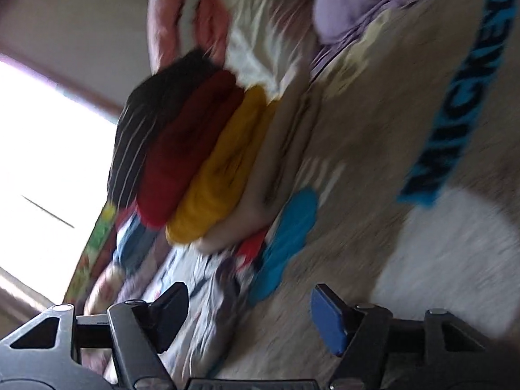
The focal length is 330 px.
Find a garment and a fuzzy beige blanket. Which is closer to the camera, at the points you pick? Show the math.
Garment: pixel (183, 147), depth ≈ 33.0 cm
Fuzzy beige blanket: pixel (510, 249), depth ≈ 8.3 cm
Compare the depths: 8.3 < 33.0
Closer: fuzzy beige blanket
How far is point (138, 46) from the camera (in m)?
1.640
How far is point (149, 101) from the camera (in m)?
0.330
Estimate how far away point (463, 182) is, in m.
0.120
